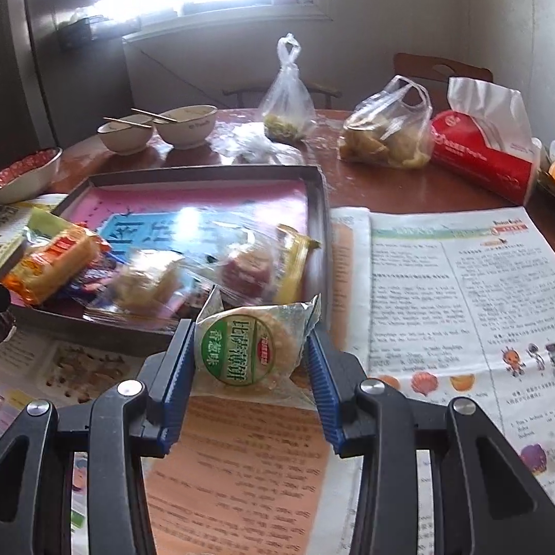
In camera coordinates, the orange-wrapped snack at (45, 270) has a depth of 213 mm.
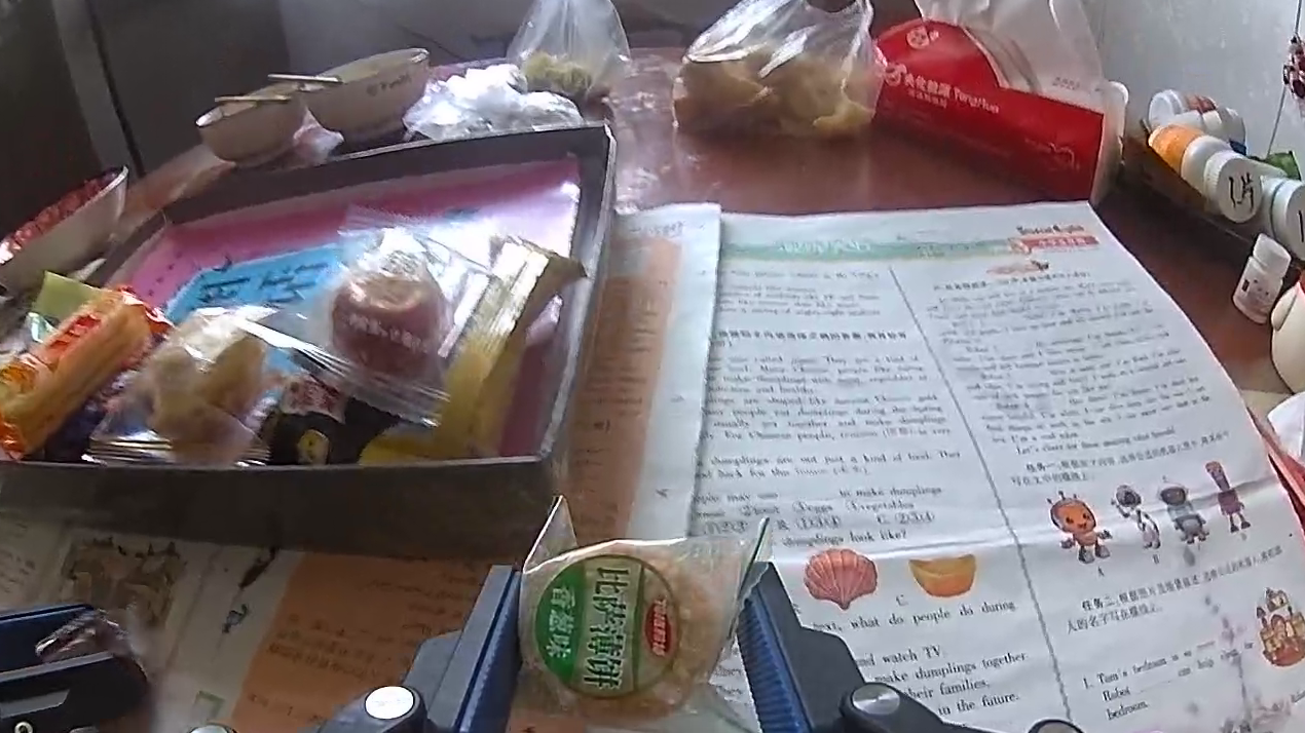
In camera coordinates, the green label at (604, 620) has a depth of 105 mm.
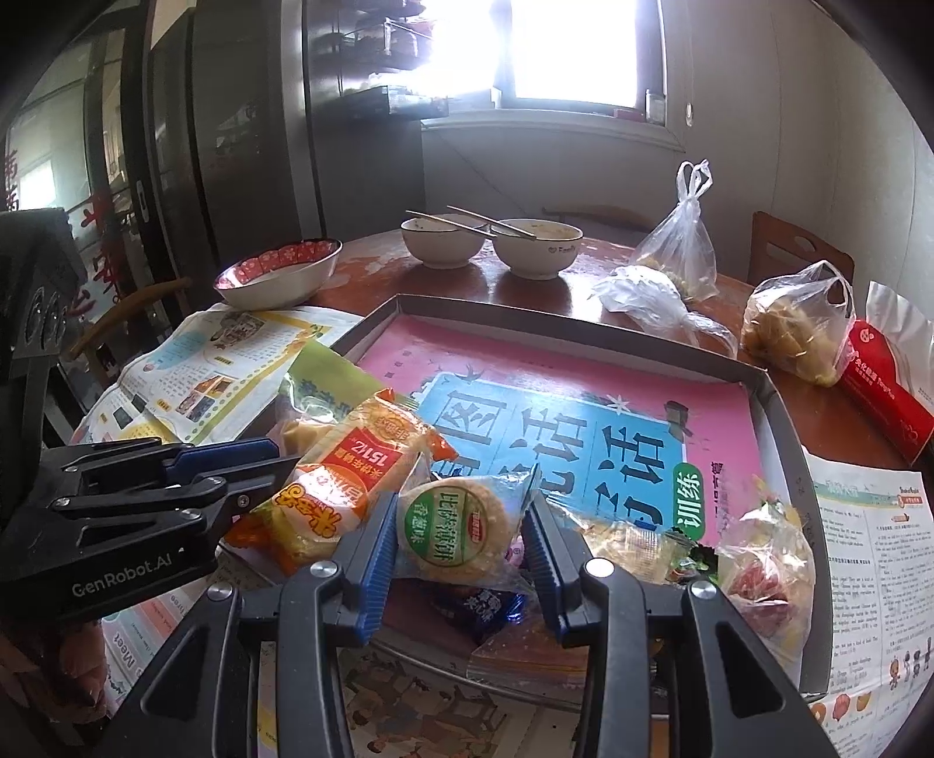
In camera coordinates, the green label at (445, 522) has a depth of 105 mm.
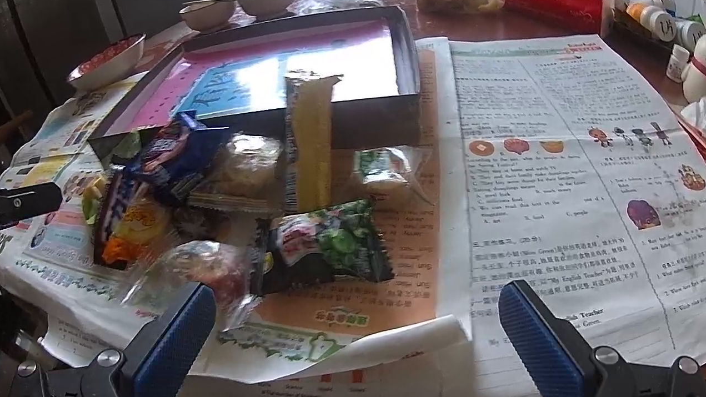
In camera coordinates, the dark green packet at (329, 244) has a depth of 156 mm.
